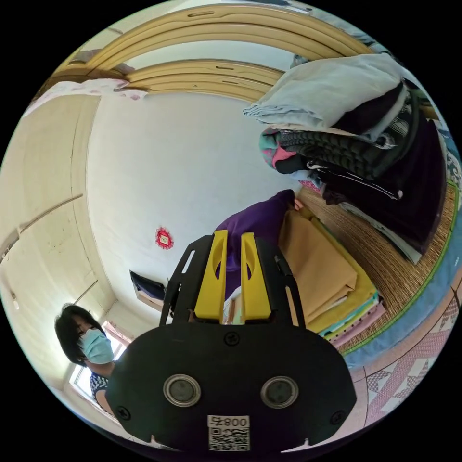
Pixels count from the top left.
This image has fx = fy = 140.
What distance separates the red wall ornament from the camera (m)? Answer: 1.60
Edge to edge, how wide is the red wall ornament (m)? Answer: 0.30
